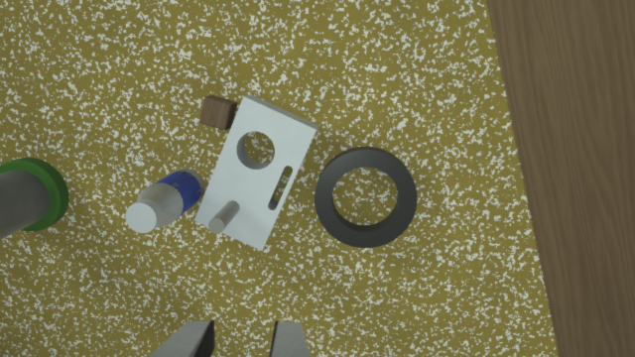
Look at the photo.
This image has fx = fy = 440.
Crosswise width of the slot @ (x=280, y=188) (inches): 0.4
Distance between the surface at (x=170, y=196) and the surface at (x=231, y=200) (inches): 2.8
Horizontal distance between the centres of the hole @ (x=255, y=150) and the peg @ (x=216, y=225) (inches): 2.8
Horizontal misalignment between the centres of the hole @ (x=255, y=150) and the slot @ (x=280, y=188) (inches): 1.9
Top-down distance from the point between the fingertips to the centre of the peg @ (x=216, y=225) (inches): 5.2
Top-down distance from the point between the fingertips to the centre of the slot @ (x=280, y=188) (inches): 3.1
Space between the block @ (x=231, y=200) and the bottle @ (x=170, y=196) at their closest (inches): 0.3
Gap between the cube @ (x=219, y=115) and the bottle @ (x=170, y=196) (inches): 2.5
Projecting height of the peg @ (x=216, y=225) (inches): 2.4
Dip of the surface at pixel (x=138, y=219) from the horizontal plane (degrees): 0
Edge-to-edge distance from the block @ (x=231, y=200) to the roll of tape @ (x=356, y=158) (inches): 1.0
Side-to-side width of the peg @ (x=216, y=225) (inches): 0.6
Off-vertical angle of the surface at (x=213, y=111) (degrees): 90
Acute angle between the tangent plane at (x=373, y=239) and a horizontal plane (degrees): 0
